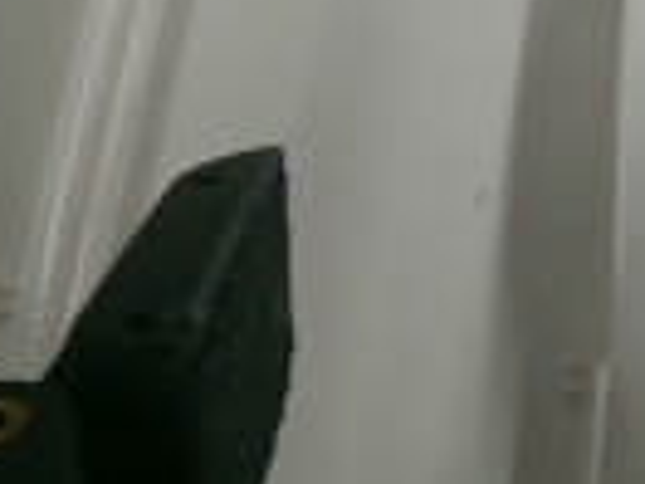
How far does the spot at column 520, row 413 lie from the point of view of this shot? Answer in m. Seen from the camera, the spot at column 520, row 413 lies at a depth of 0.239 metres.
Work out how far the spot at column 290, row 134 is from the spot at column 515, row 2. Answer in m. distance from the spot at column 290, row 134 to the spot at column 515, row 2 is roughly 0.065 metres
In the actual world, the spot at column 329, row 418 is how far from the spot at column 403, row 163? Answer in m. Measured in 3D, the distance from the spot at column 329, row 418 to the spot at column 403, row 163 is 0.061 metres.
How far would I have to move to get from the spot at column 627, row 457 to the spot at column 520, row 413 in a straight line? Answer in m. The segment joining the spot at column 627, row 457 and the spot at column 520, row 413 has a length of 0.026 metres.
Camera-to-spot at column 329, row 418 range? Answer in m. The camera sees the spot at column 329, row 418 at a depth of 0.244 metres.
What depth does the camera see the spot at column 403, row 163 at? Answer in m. From the lens, the spot at column 403, row 163 is about 0.254 metres away.
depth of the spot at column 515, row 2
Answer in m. From the viewpoint of this photo, the spot at column 515, row 2 is 0.257 metres away.
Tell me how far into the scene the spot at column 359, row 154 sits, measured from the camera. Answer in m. The picture puts the spot at column 359, row 154 at a depth of 0.255 metres.
